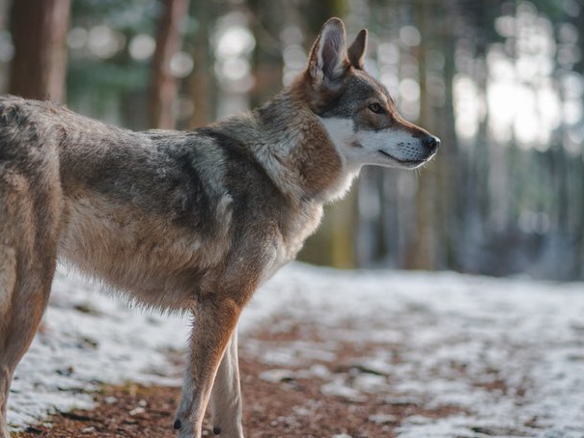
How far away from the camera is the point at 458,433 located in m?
4.62

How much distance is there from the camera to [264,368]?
20.4ft

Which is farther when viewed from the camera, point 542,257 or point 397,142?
point 542,257

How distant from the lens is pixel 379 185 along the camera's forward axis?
3156 centimetres

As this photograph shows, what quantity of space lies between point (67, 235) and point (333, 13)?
10.5 meters

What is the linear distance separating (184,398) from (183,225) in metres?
0.93

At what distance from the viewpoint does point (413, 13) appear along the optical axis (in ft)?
68.4

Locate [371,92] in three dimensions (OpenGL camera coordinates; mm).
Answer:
(510, 825, -4257)

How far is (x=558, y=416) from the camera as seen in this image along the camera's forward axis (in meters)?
5.00

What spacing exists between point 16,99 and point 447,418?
3.79 meters

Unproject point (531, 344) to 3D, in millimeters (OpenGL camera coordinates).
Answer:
(2634, -1393, -7415)

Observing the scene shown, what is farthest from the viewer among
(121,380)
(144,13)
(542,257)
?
(542,257)

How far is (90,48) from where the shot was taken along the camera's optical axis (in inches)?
914

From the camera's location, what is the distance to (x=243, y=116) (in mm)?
4231

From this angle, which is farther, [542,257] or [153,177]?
[542,257]

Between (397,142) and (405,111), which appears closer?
(397,142)

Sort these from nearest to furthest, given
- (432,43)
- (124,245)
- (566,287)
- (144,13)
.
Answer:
(124,245), (566,287), (144,13), (432,43)

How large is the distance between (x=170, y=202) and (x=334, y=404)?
8.82ft

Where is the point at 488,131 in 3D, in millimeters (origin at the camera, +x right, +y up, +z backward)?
(10264, 4584, -34890)

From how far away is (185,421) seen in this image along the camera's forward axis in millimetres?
3387

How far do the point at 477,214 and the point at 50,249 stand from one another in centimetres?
3680

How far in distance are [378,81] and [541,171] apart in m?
39.6

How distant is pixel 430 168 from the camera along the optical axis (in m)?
18.5
